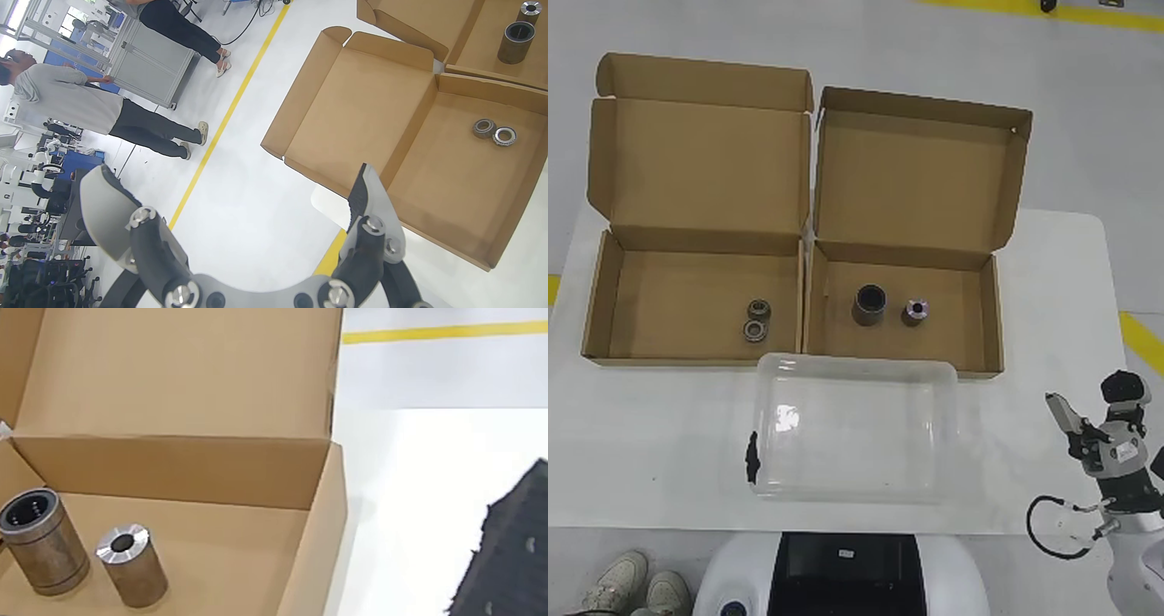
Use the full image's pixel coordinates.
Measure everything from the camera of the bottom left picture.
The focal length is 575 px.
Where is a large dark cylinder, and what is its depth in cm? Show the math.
Pixel: (39, 547)
Endpoints: (20, 494), (66, 593)
Size in pixels = √((66 - 20)² + (593 - 494)²) = 109 px
Actual size ≈ 8.4 cm
Distance from the camera = focal length × actual size / size in pixels = 575 × 8.4 / 109 = 44.3 cm
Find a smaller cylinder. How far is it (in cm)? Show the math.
Pixel: (132, 562)
Endpoints: (113, 528), (156, 603)
Size in pixels = √((156 - 113)² + (603 - 528)²) = 86 px
Actual size ≈ 6.2 cm
Distance from the camera = focal length × actual size / size in pixels = 575 × 6.2 / 86 = 41.5 cm
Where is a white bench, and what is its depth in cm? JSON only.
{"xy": [400, 529], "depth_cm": 42.3}
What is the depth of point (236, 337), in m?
0.47
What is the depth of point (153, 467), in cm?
49.4
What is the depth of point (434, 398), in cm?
160.6
